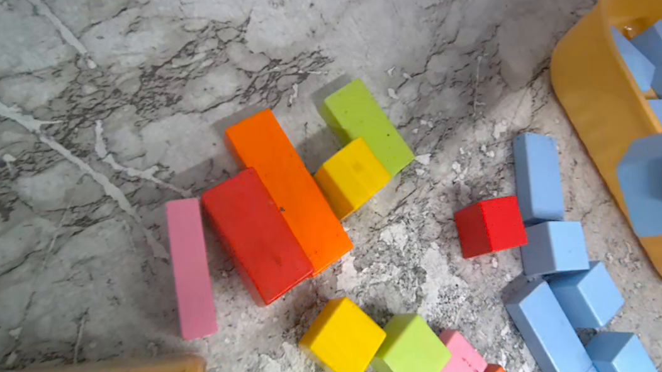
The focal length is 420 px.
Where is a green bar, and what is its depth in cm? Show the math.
Pixel: (352, 111)
Edge pixels: (336, 91), (397, 173)
Size in the image = sqrt((397 - 336)**2 + (173 - 91)**2) = 102 px
Real size ~ 5.8 cm
Distance = focal length * real size / size in the image = 420 * 5.8 / 102 = 23.9 cm
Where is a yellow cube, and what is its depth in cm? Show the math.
Pixel: (343, 339)
Edge pixels: (317, 318), (371, 359)
Size in the image = sqrt((371 - 317)**2 + (359 - 318)**2) = 68 px
Real size ~ 3.3 cm
Distance = focal length * real size / size in the image = 420 * 3.3 / 68 = 20.4 cm
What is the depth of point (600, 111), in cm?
30.0
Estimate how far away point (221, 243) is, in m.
0.22
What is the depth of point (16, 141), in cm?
20.0
